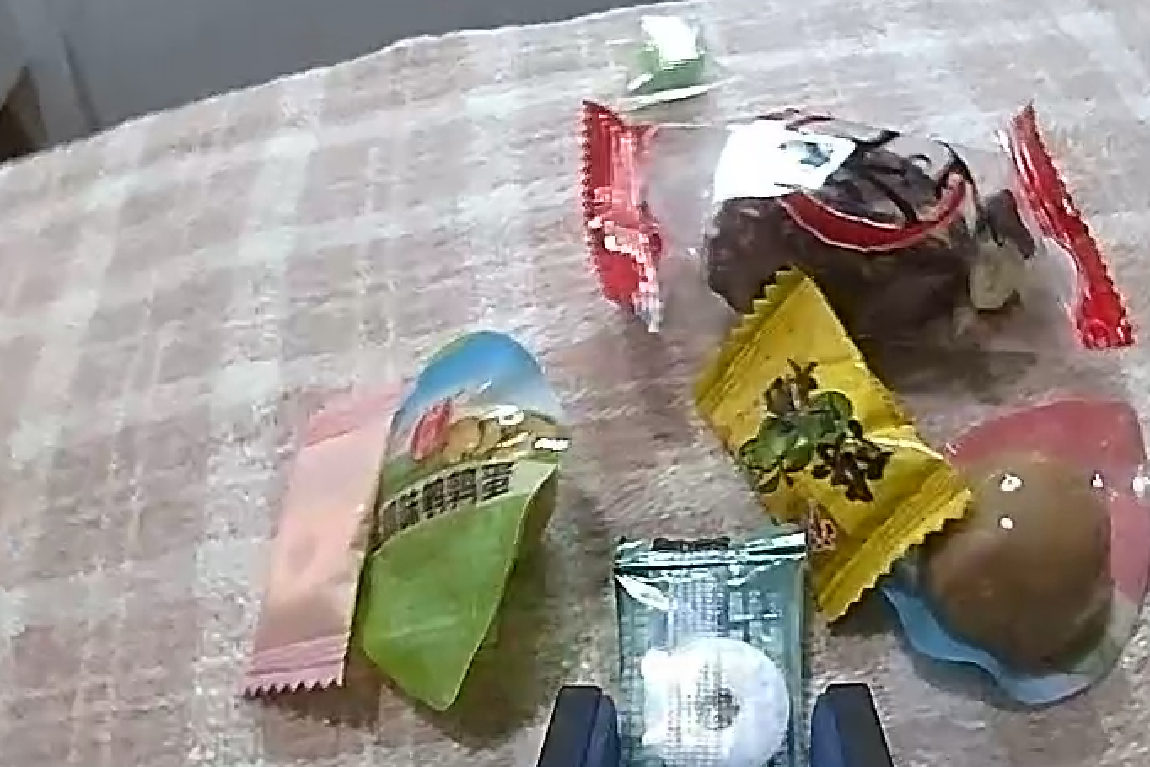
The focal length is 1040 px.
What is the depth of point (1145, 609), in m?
0.136
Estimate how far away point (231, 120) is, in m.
0.227
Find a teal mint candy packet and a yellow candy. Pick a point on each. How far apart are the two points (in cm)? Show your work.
Teal mint candy packet: at (710, 621), depth ≈ 13.4 cm
Yellow candy: at (795, 400), depth ≈ 14.6 cm
Gap in the image plane ≈ 3.1 cm
Depth gap = 14.6 − 13.4 = 1.2 cm
Distance = √(gap in the image plane² + depth gap²) = √(3.1² + 1.2²) = 3.3 cm
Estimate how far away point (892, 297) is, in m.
0.151
